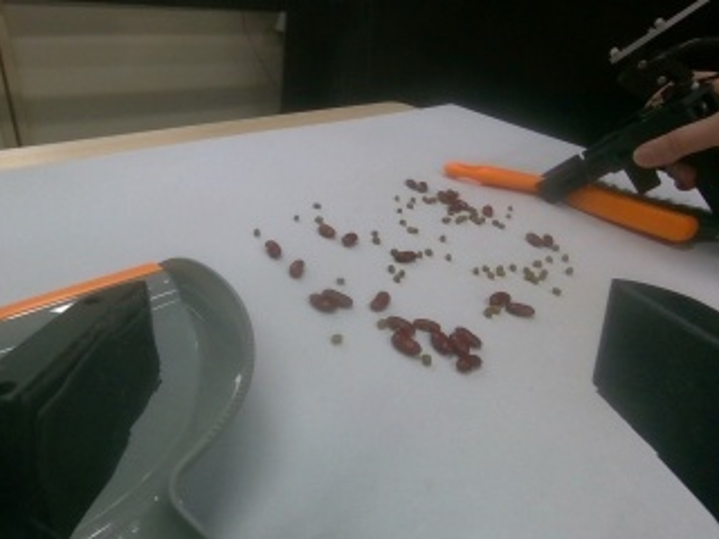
<question>For this image, is the camera closer to the dustpan at pixel (189, 337) or not, when compared with point (212, 201)? (Y/N)</question>
<answer>Y</answer>
<question>Let me know the depth of point (113, 84).</question>
<answer>about 137.4 centimeters</answer>
<question>Which lies at the greater depth: point (108, 441) or point (713, 272)?</question>
<answer>point (713, 272)</answer>
